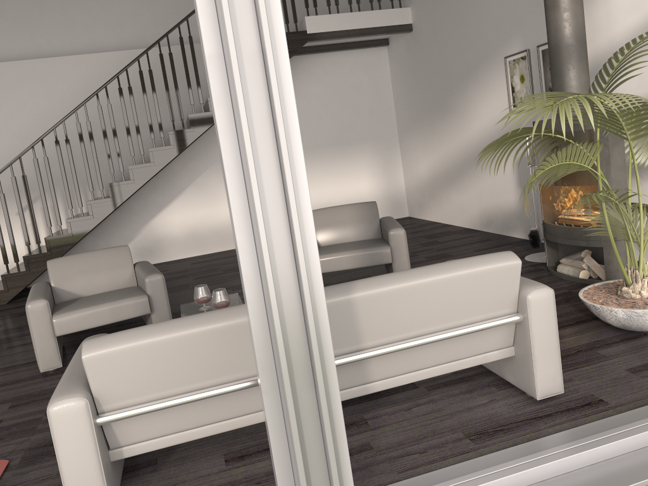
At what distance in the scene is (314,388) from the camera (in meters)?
1.71

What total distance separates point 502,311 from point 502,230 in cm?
415

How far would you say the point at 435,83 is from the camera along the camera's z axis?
7.38 m

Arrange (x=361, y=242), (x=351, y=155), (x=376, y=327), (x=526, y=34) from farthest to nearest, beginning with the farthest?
(x=351, y=155) > (x=526, y=34) > (x=361, y=242) > (x=376, y=327)

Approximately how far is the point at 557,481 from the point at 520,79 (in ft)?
14.7

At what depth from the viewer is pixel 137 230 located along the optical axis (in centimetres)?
797

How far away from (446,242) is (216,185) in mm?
3527

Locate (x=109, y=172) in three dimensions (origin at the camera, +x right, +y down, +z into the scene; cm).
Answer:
(-299, -68, 782)

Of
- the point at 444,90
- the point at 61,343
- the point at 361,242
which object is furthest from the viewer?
the point at 444,90

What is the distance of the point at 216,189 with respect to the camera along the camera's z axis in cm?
821

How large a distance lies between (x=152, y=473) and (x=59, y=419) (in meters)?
0.63

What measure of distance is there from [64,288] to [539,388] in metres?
3.62

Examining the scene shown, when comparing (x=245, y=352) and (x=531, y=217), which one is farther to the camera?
(x=531, y=217)

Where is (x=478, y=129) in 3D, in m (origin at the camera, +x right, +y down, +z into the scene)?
(1.81, -1.07, 6.54)

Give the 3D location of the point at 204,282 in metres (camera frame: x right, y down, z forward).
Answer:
(-1.33, 0.68, 6.25)

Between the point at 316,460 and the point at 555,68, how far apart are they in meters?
3.51

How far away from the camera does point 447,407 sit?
2.62 m

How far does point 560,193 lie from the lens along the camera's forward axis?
4.68 m

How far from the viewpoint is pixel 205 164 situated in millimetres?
8138

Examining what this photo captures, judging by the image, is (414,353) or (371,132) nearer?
(414,353)

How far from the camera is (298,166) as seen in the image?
5.37 ft

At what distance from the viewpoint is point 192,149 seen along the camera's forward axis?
808cm

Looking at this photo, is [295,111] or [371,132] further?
[371,132]
